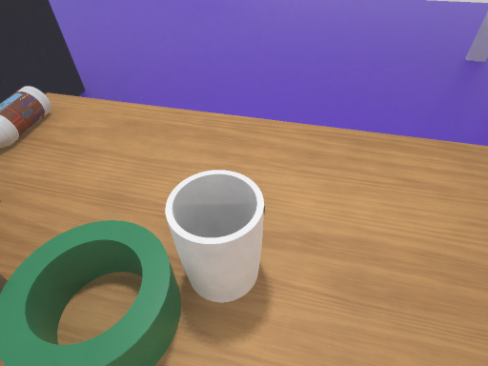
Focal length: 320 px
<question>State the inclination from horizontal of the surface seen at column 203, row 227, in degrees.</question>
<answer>87 deg</answer>
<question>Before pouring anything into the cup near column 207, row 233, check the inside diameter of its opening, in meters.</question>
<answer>0.058 m</answer>
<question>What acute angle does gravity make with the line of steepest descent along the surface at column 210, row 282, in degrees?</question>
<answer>2 deg</answer>
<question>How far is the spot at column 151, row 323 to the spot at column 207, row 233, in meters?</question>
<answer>0.096 m</answer>
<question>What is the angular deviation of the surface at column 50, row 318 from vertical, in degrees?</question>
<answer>0 deg</answer>
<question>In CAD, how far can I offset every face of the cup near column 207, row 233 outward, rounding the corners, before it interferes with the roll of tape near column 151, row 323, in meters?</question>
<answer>0.008 m</answer>
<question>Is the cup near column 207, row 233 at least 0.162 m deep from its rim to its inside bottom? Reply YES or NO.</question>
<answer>NO</answer>
